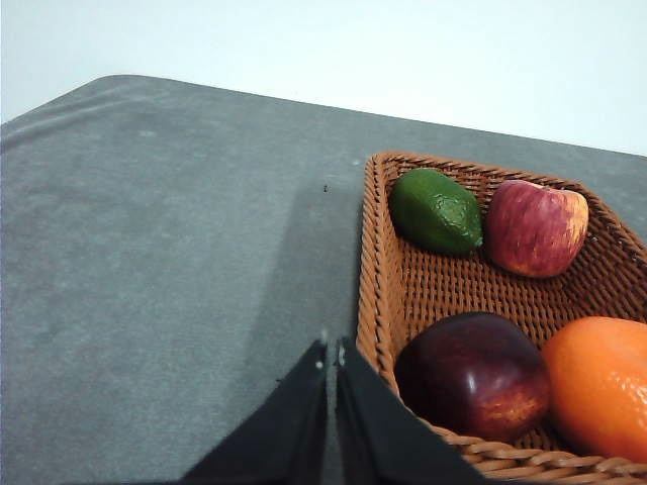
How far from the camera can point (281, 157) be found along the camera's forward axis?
523mm

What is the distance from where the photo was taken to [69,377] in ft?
0.795

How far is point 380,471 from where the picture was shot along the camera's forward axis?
0.229 feet

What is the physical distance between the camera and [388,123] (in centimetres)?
68.7

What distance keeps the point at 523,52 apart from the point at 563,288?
1.437 ft

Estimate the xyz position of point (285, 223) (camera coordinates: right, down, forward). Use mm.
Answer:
(-45, -16, 404)

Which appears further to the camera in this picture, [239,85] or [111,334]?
[239,85]

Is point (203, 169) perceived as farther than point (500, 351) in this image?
Yes

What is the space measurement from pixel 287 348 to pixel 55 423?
0.405 feet

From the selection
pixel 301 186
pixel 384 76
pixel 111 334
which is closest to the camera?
pixel 111 334

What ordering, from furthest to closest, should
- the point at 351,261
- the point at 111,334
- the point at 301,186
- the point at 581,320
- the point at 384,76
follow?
1. the point at 384,76
2. the point at 301,186
3. the point at 351,261
4. the point at 111,334
5. the point at 581,320

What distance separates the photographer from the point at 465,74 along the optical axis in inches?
26.70

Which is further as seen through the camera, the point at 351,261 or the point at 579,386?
the point at 351,261

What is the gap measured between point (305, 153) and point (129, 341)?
0.332m

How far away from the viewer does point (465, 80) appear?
0.683 metres

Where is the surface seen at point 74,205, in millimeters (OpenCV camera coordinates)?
(-216, -30, 380)

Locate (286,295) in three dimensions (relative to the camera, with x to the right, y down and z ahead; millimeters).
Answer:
(-35, 38, 322)

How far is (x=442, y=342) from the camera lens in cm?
21.1

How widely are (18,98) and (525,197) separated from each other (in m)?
0.785

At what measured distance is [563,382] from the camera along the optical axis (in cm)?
21.8

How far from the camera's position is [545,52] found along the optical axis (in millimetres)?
655

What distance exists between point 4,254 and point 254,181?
0.714 ft

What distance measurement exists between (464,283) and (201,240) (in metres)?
0.206
